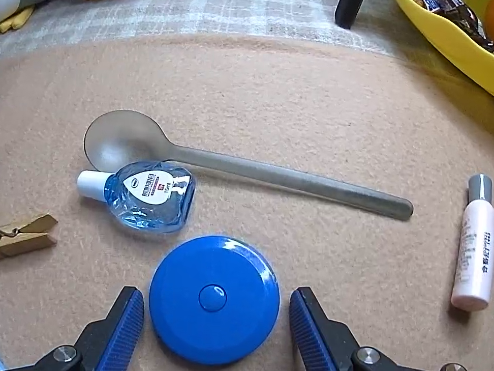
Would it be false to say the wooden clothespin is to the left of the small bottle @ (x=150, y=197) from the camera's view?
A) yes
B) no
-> B)
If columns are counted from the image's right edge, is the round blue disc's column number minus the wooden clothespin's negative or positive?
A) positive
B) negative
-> B)
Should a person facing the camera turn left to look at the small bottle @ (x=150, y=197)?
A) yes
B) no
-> B)
